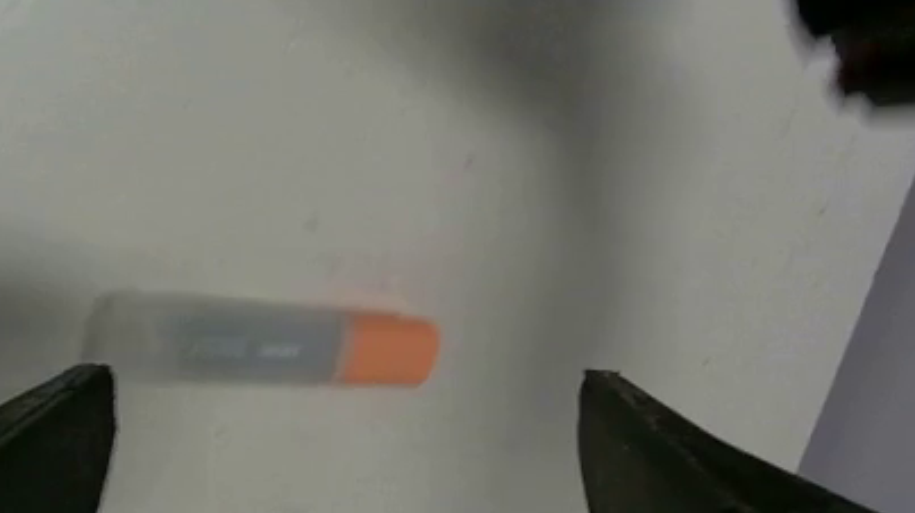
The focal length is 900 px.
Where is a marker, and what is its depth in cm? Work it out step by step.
Pixel: (266, 343)
Opposite edges: (260, 385), (263, 303)
Apparent size = √((263 - 260)² + (385 - 303)²) = 82 px
True size ≈ 2.4 cm
Distance = focal length · true size / apparent size = 900 · 2.4 / 82 = 26.3 cm
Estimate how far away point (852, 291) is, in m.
0.65
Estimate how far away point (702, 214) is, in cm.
44.5
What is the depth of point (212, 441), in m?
0.27
